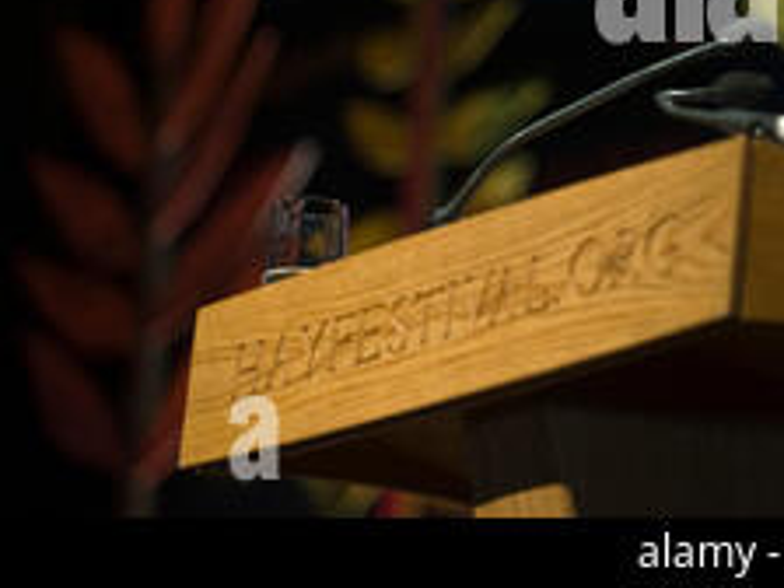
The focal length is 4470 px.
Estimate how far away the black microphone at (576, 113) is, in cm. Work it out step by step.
Opposite edges: (428, 226), (736, 40)
True span parallel to the image plane: about 27.2 cm
Span in the image = sqrt((736 - 428)^2 + (226 - 40)^2) = 360 px
Depth = focal length * true span / span in the image = 4470 * 27.2 / 360 = 337.7 cm
